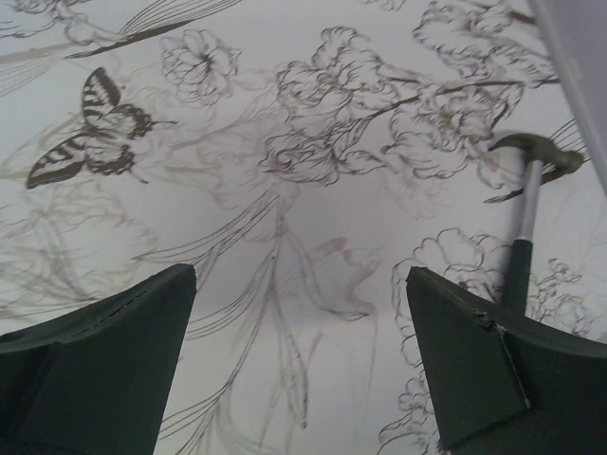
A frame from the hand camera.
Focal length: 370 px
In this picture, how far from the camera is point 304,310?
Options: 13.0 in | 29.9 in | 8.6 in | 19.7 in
8.6 in
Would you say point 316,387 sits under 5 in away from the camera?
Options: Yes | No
No
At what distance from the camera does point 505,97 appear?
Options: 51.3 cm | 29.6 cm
29.6 cm
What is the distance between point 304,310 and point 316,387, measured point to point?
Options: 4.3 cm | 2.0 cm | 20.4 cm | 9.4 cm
4.3 cm
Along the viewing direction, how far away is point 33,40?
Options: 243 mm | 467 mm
243 mm
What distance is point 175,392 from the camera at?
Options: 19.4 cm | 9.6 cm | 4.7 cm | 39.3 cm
19.4 cm
